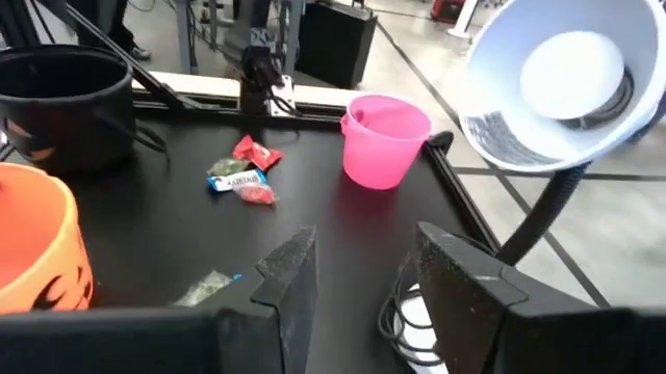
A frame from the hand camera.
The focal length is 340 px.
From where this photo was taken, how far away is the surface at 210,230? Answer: 45.9 cm
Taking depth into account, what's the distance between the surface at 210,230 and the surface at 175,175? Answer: 12.9 cm
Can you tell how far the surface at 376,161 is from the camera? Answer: 54.3 cm
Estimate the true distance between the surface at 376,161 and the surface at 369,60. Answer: 304.7 cm
